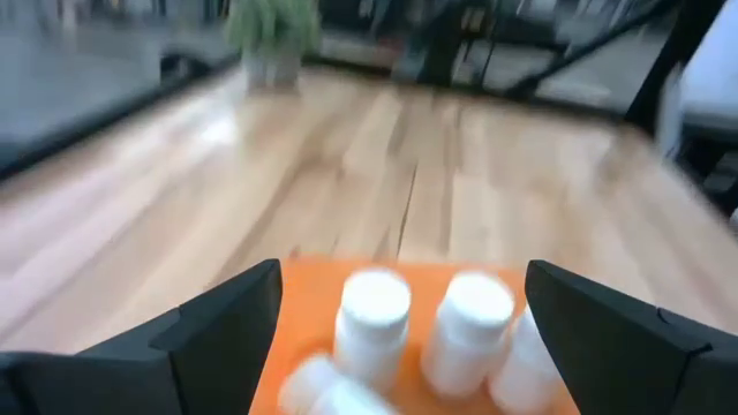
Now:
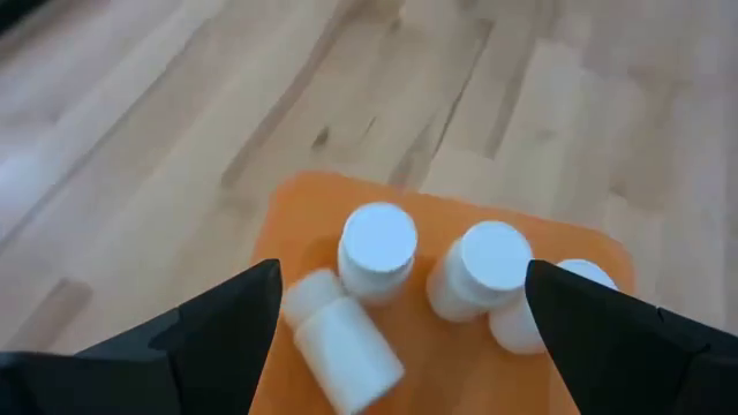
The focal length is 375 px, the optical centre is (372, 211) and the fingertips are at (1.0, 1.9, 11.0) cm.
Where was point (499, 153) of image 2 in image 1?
[450, 251]
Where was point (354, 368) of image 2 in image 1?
out of view
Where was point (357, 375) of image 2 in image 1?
out of view
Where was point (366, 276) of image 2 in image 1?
[366, 336]
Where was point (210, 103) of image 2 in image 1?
[185, 237]
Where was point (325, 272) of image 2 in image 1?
[322, 358]
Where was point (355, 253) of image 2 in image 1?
[356, 310]
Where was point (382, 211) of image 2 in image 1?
[373, 274]
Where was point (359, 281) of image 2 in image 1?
[359, 348]
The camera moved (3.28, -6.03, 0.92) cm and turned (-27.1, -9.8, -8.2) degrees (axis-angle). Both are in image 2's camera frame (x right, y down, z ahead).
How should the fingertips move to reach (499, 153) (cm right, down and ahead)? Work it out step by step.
Same point in image 1: (450, 251)
Lens distortion: small
Without the rotation = (450, 251) rotated by (27.1, 9.8, 8.2) degrees = (534, 82)
Shift in y = 82 - 153 = -71 px
Pixels from centre = 82 - 211 = -129 px
Depth = (focal length * move down - pixels from centre * move ahead) / shift = (375 * (-6.03) - (-129) * 0.92) / (-71) = (-2261.25 - (-118.68)) / (-71) = -2142.57 / (-71) = 30.2 cm
Right of the camera = (x - centre x) * depth / focal length = (499 - 372) * 30.2 / 375 = 10.2 cm
Down from the camera = (y - centre y) * depth / focal length = (153 - 211) * 30.2 / 375 = -4.7 cm
From the fingertips = (right, down, depth) - fingertips = (10.2, -4.7, 30.2) - (1.0, 1.9, 11.0) = (9.2, -6.6, 19.2) cm
Between the fingers? no
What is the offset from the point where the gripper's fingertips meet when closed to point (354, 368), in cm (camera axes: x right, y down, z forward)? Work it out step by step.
Same point in image 1: out of view, so can't triangulate
Estimated depth ~ 18.7 cm
Right of the camera = (x - centre x) * depth / focal length = (354 - 372) * 18.7 / 375 = -0.9 cm
Down from the camera = (y - centre y) * depth / focal length = (368 - 211) * 18.7 / 375 = 7.8 cm
From the fingertips = (right, down, depth) - fingertips = (-0.9, 7.8, 18.7) - (1.0, 1.9, 11.0) = (-1.9, 5.9, 7.7) cm
Between the fingers? no
